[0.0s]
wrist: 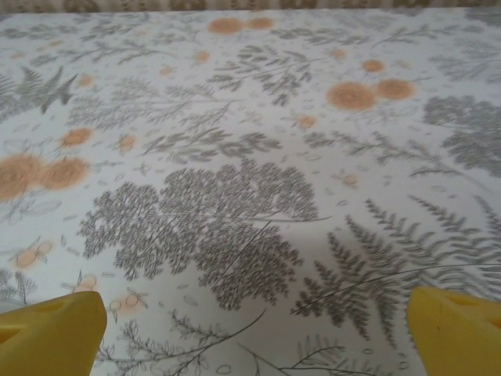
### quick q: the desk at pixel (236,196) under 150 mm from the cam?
No.

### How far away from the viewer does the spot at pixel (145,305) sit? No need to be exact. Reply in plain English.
The spot at pixel (145,305) appears at a camera distance of 168 mm.

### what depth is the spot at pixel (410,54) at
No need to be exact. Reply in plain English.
The camera is separated from the spot at pixel (410,54) by 305 mm.

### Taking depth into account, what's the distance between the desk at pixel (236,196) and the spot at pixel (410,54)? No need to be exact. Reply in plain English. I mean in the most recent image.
The straight-line distance between the desk at pixel (236,196) and the spot at pixel (410,54) is 240 mm.

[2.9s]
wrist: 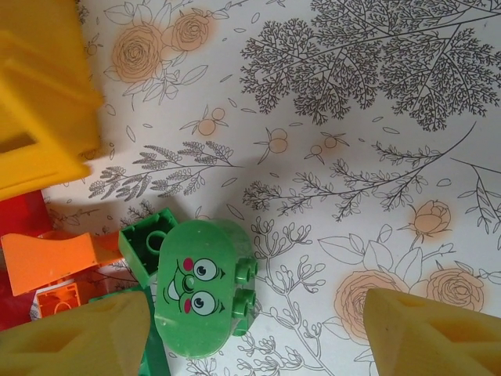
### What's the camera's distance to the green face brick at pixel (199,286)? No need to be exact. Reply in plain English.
Looking through the camera, the green face brick at pixel (199,286) is about 139 mm away.

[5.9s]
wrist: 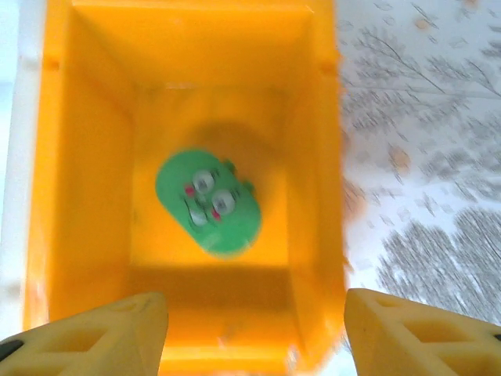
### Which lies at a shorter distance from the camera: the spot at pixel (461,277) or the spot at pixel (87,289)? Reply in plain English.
Of the spot at pixel (461,277) and the spot at pixel (87,289), the one in front from the camera's view is the spot at pixel (87,289).

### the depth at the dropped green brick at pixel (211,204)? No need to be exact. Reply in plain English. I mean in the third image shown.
The distance from the camera to the dropped green brick at pixel (211,204) is 158 mm.

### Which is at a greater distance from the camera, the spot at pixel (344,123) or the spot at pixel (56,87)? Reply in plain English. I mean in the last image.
Of the spot at pixel (344,123) and the spot at pixel (56,87), the more remote from the camera is the spot at pixel (344,123).

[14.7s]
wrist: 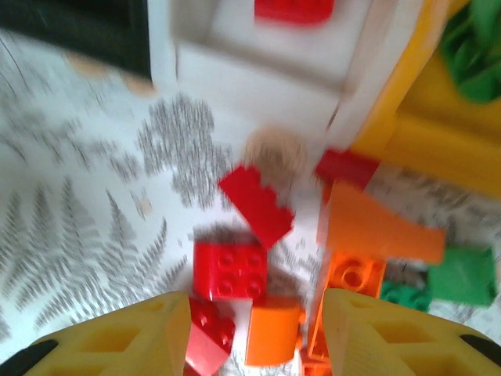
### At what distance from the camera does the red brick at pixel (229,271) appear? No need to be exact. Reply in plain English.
Along the camera's viewing axis, the red brick at pixel (229,271) is 179 mm out.

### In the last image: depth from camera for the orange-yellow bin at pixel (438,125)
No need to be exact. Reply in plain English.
The range from the camera to the orange-yellow bin at pixel (438,125) is 159 mm.

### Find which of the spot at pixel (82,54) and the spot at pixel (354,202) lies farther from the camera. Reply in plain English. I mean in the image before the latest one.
From the camera's viewpoint, the farther of the spot at pixel (82,54) and the spot at pixel (354,202) is the spot at pixel (354,202).

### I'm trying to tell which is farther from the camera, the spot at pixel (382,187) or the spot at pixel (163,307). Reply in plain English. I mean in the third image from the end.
Comparing the spot at pixel (163,307) and the spot at pixel (382,187), the more distant object is the spot at pixel (382,187).

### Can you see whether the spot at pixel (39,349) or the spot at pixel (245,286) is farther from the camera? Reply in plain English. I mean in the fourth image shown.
Comparing the spot at pixel (39,349) with the spot at pixel (245,286), the object at greater depth is the spot at pixel (245,286).

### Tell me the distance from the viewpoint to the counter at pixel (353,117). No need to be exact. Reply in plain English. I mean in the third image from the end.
From where the picture was taken, the counter at pixel (353,117) is about 174 mm away.

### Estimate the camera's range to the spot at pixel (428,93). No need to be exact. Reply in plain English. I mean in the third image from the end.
The spot at pixel (428,93) sits 166 mm from the camera.

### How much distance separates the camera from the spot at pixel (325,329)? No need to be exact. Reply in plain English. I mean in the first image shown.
From where the picture was taken, the spot at pixel (325,329) is about 158 mm away.

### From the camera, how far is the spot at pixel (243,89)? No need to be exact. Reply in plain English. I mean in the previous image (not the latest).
As far as I can tell, the spot at pixel (243,89) is 200 mm from the camera.

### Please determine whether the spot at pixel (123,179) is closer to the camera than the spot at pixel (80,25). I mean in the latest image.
No.

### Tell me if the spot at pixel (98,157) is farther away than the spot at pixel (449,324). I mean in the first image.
Yes.

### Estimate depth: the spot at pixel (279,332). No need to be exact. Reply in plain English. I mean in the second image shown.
The spot at pixel (279,332) appears at a camera distance of 176 mm.

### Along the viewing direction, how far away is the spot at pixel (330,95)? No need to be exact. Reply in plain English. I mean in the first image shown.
The camera sees the spot at pixel (330,95) at a depth of 271 mm.

